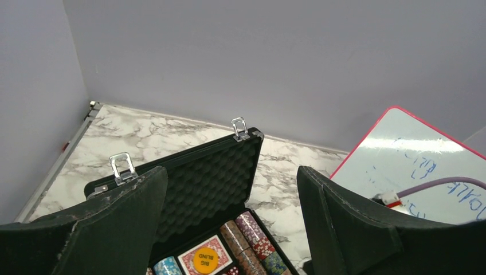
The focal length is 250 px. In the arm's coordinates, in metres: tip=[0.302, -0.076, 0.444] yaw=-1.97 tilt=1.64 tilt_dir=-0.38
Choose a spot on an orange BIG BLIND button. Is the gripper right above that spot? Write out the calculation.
Orange BIG BLIND button: pixel (204, 260)
Where the gripper would land: below the picture
Error right in the picture ~ 0.038 m
Error up in the picture ~ 0.078 m
Picture right, in the arm's axes = (cos(yaw), sin(yaw)) = (cos(-1.97), sin(-1.97)) = (-0.389, -0.921)
Picture up, in the arm's axes = (-sin(yaw), cos(yaw)) = (0.921, -0.389)
Move = error right * picture right + error up * picture up = 0.038 * (-0.389, -0.921) + 0.078 * (0.921, -0.389) = (0.057, -0.065) m
New position = tip + move = (0.302, -0.076) + (0.057, -0.065) = (0.359, -0.141) m
Distance to move = sqrt(0.057**2 + (-0.065)**2) = 0.086 m
Lined up (within 0.02 m)? 0.086 >= 0.02, so no
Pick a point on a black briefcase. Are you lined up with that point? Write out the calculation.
Black briefcase: pixel (211, 170)
Where the gripper would land: below the picture
Error right in the picture ~ 0.016 m
Error up in the picture ~ 0.184 m
Picture right, in the arm's axes = (cos(yaw), sin(yaw)) = (cos(-1.97), sin(-1.97)) = (-0.389, -0.921)
Picture up, in the arm's axes = (-sin(yaw), cos(yaw)) = (0.921, -0.389)
Move = error right * picture right + error up * picture up = 0.016 * (-0.389, -0.921) + 0.184 * (0.921, -0.389) = (0.163, -0.086) m
New position = tip + move = (0.302, -0.076) + (0.163, -0.086) = (0.465, -0.162) m
Distance to move = sqrt(0.163**2 + (-0.086)**2) = 0.184 m
Lined up (within 0.02 m)? 0.184 >= 0.02, so no
